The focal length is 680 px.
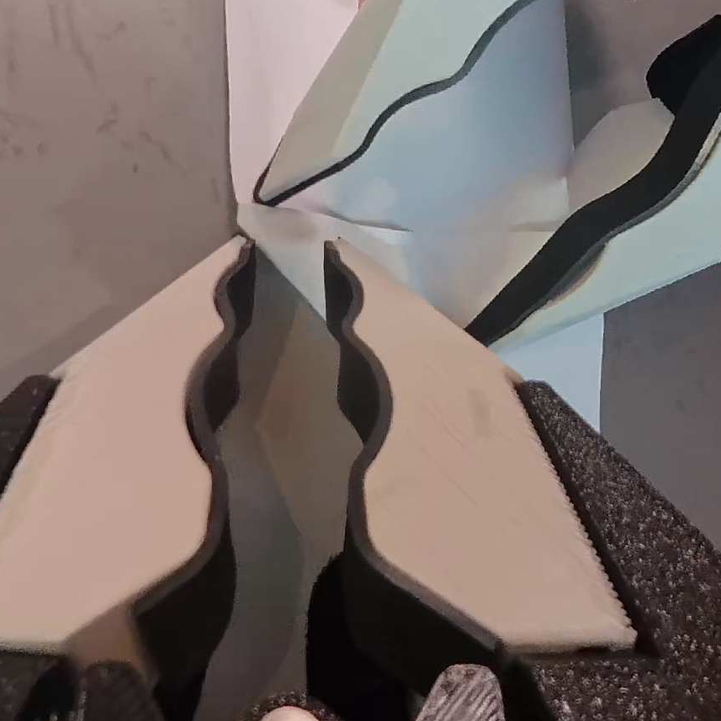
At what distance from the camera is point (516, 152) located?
0.21m

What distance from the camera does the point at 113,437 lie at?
0.09m

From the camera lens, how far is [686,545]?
0.08 metres

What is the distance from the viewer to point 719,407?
0.25m

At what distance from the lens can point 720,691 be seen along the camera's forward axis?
0.07m

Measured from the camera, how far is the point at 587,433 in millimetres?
92

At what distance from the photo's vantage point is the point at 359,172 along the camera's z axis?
0.571ft

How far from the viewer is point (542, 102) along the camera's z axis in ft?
0.71

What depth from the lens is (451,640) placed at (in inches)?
2.74
